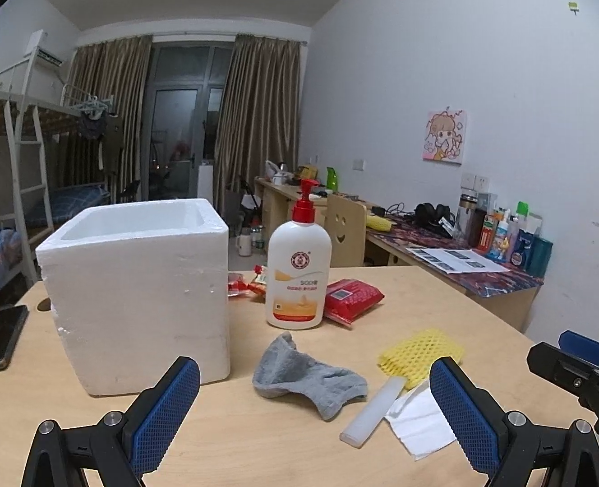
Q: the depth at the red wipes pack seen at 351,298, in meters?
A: 0.395 m
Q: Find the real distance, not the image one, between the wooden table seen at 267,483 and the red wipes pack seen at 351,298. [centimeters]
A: 28.3 cm
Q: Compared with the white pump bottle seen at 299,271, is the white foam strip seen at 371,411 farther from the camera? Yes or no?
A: no
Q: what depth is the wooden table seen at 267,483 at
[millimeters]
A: 150 mm
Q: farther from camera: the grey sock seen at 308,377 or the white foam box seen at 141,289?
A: the grey sock
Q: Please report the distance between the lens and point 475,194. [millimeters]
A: 1013 mm
